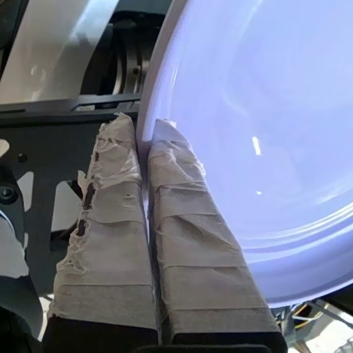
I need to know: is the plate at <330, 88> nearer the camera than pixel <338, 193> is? Yes.
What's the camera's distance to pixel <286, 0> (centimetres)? 15.2
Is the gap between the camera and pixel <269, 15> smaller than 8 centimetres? No.
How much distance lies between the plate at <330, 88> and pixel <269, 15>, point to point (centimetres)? 4.7
